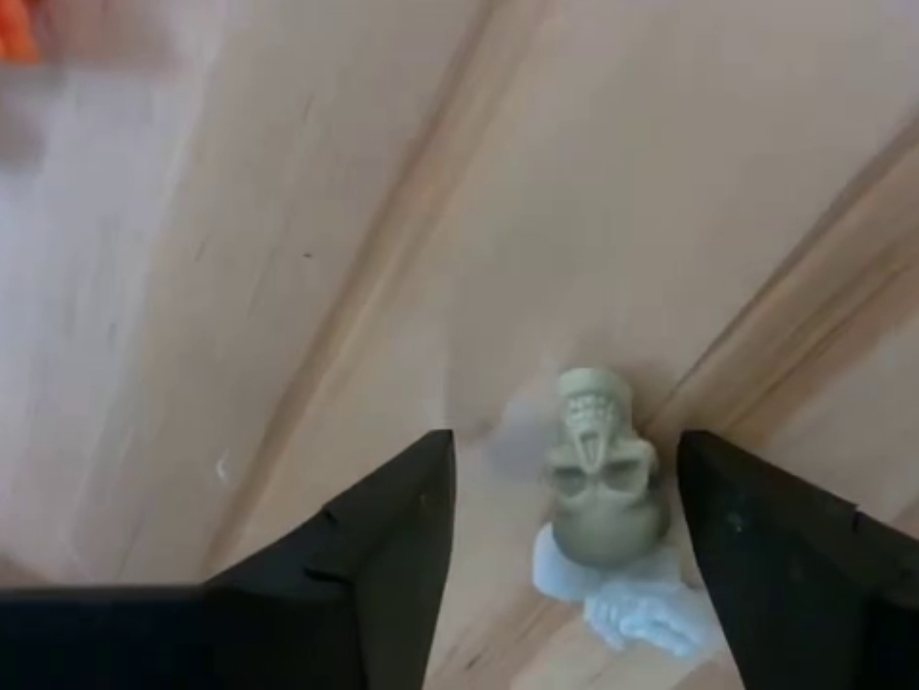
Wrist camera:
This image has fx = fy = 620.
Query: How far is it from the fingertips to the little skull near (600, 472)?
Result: About 0.4 in.
